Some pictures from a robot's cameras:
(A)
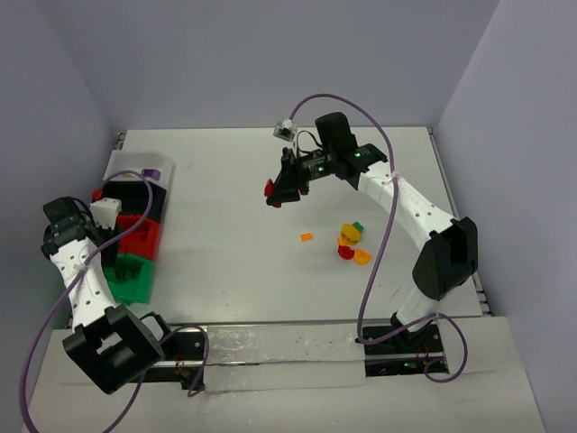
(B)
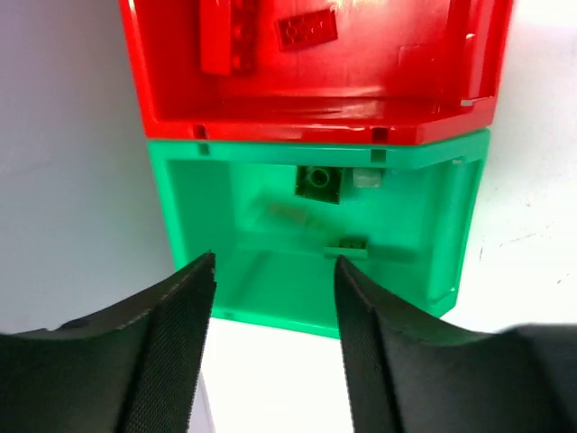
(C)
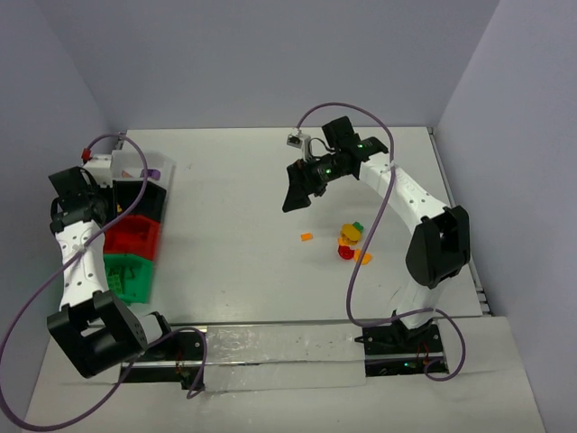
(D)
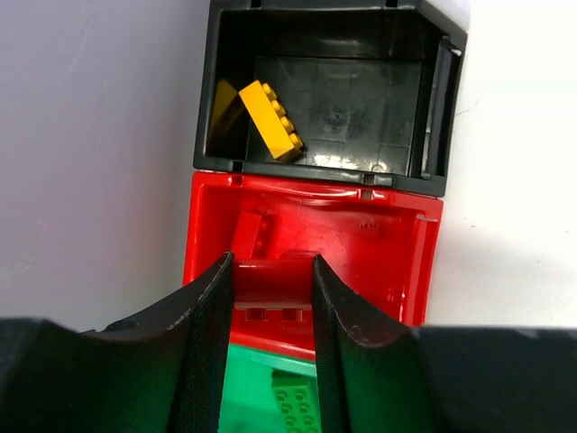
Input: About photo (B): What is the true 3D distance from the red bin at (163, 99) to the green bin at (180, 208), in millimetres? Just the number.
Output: 63
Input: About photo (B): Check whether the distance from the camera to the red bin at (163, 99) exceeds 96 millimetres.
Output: yes
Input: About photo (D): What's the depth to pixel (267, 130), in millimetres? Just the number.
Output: 284
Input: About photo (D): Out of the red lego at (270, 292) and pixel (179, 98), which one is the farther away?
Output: pixel (179, 98)
